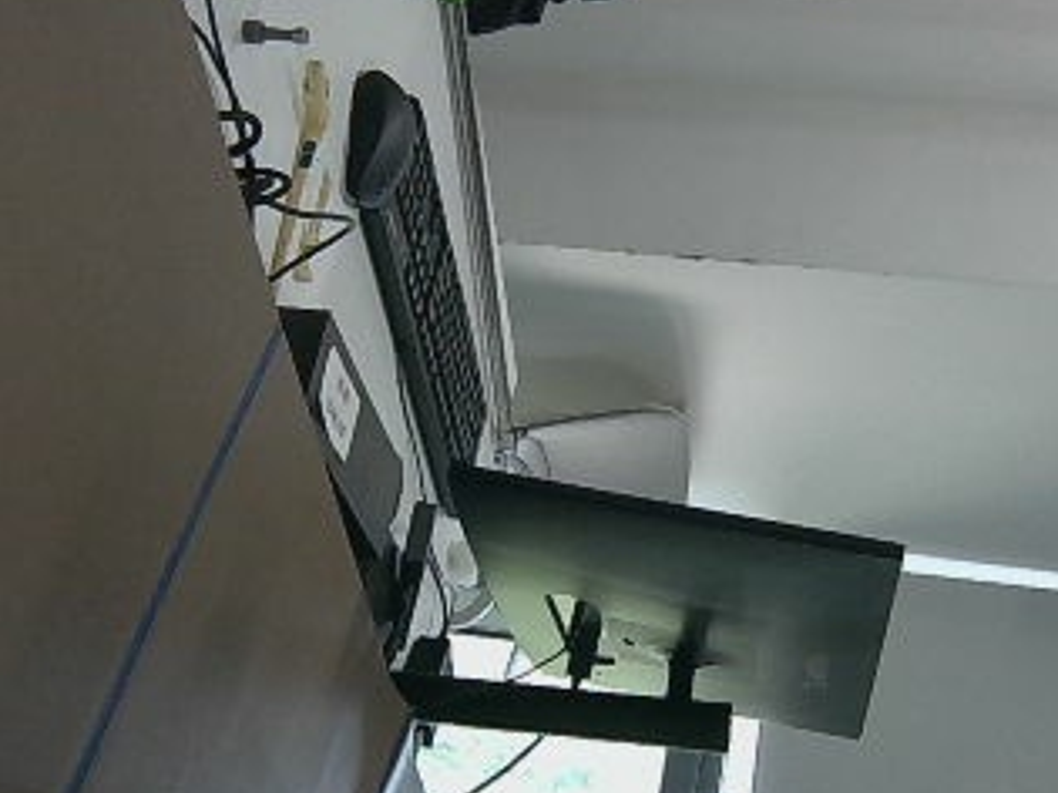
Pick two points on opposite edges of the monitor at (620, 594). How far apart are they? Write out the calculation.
True size ≈ 31.5 cm
Edge pixels: (477, 568), (880, 642)
Size in pixels = √((880 − 477)² + (642 − 568)²) = 410 px
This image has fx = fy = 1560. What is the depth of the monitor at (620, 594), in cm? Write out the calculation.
Distance from the camera = focal length × true size / size in pixels = 1560 × 31.5 / 410 = 119.9 cm
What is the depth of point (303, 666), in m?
0.92
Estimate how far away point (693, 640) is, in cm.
125.8
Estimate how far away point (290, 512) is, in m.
0.87
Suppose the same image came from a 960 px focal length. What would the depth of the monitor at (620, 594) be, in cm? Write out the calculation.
Distance from the camera = focal length × true size / size in pixels = 960 × 31.5 / 410 = 73.8 cm
